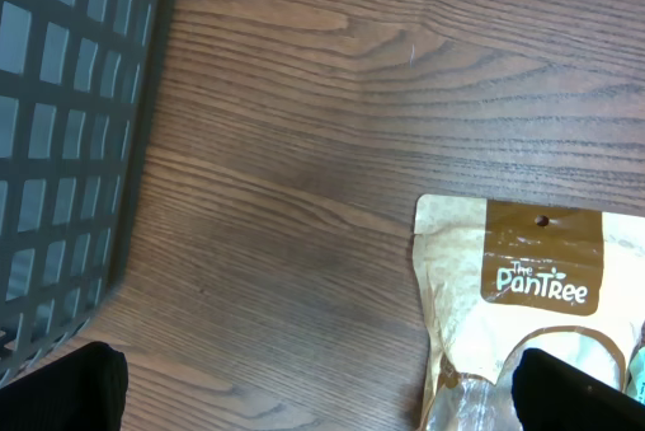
How far does the basket seen at [23, 182] sit to either side of the jaws? I need it in centimetres. Answer: 13.5 cm to the left
how far up or down should you move the gripper, in its own frame, to line up on the basket seen at [23, 182]? I need it in centimetres. Answer: 0.5 cm up
Can you tell how far the basket seen at [23, 182] is from the camera? I need it in centimetres. Answer: 18.9 cm
From the fingertips, how far forward (along the gripper axis) is the pouch seen at [542, 284]? I need it in centimetres. Answer: 13.6 cm
From the jaws, how far left or right is the pouch seen at [542, 284]? I need it in centimetres. Answer: 13.8 cm to the right
